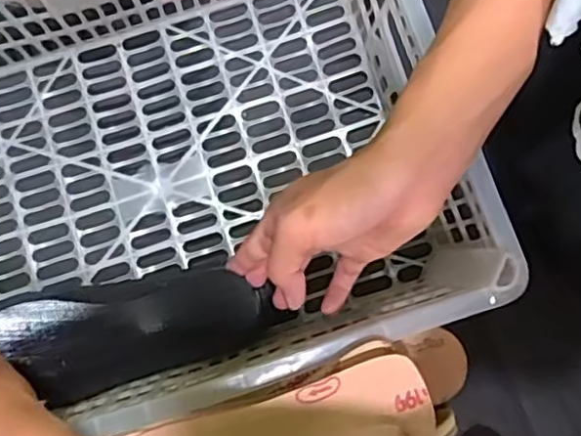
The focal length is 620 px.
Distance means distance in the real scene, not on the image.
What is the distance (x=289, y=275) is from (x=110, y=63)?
28.6 centimetres

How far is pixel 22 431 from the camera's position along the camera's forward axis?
31.8 cm

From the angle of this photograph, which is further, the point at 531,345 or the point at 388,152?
the point at 531,345

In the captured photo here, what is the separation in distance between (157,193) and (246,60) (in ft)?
0.463

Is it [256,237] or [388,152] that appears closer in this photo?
[388,152]

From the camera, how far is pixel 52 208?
53.0cm

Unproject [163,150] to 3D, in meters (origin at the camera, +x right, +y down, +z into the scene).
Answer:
(-0.111, -0.060, 0.535)

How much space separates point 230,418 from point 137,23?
348 millimetres

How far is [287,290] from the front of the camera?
381 mm

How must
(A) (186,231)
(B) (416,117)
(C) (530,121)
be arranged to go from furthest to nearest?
(A) (186,231), (C) (530,121), (B) (416,117)

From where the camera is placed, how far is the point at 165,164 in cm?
53.5

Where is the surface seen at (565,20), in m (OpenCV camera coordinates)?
(0.150, -0.109, 0.338)

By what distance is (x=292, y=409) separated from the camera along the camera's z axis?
0.372 meters

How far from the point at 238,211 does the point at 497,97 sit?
0.815 ft

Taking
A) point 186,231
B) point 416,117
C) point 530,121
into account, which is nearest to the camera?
point 416,117

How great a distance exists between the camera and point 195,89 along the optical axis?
54.1cm

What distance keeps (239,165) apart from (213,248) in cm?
7.5

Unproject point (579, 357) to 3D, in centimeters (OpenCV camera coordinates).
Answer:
(23.6, 11.2, 53.4)

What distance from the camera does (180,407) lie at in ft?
1.277

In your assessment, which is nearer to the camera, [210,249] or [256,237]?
[256,237]

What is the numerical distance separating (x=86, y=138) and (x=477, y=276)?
0.341 m

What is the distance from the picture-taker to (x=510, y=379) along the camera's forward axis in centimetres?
54.4

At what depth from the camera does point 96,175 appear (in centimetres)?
53.4
